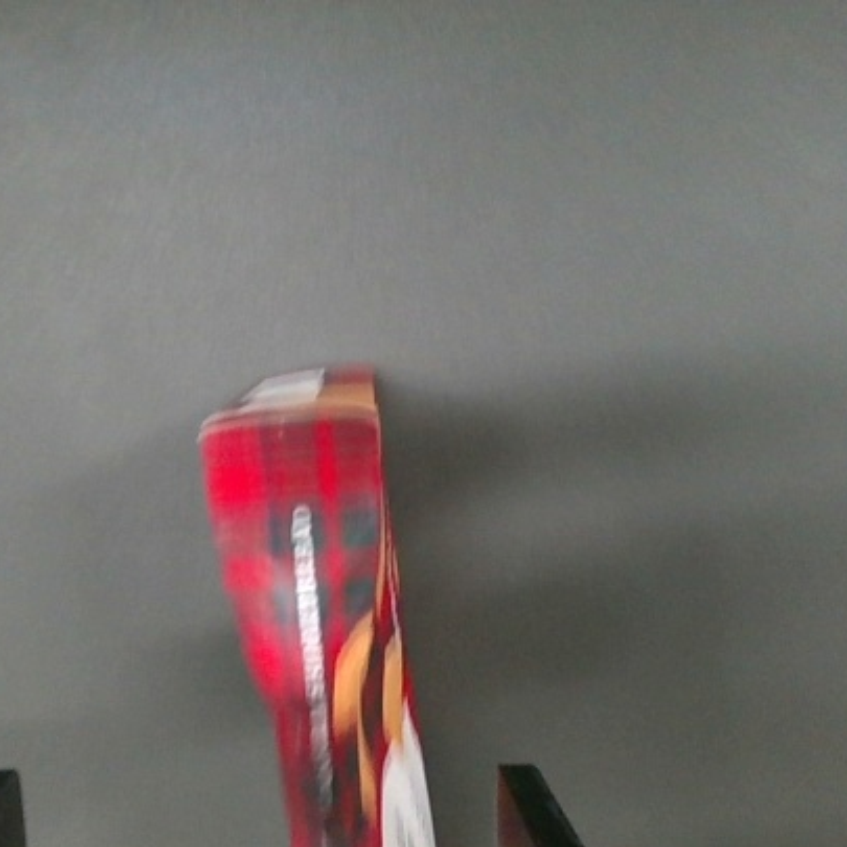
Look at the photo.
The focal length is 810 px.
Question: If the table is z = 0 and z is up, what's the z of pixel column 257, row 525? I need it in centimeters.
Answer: 10.6

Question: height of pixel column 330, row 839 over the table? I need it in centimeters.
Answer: 10.8

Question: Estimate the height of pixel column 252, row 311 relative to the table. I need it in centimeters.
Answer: 0.0

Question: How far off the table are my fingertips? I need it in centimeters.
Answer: 13.5

